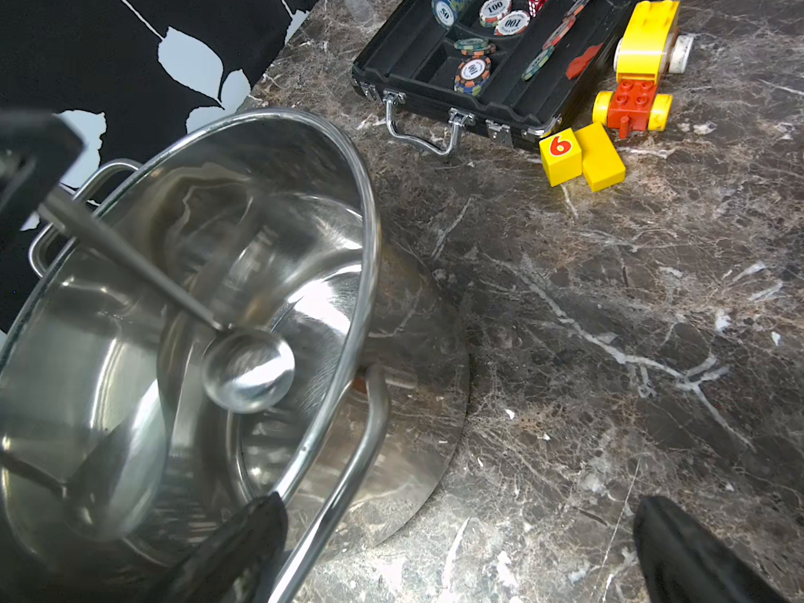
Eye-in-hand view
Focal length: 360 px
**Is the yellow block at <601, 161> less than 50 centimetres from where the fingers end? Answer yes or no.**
yes

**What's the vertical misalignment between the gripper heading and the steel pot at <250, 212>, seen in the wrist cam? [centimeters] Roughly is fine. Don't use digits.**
two centimetres up

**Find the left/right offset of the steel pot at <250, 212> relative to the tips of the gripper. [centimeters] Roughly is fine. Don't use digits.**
sixteen centimetres left

